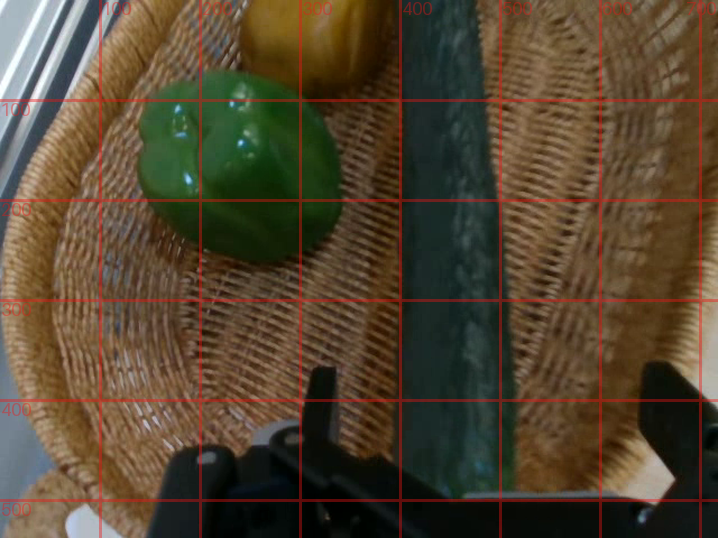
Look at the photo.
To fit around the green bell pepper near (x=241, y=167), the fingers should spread 0.088m.
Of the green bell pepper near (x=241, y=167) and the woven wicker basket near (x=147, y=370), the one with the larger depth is the woven wicker basket.
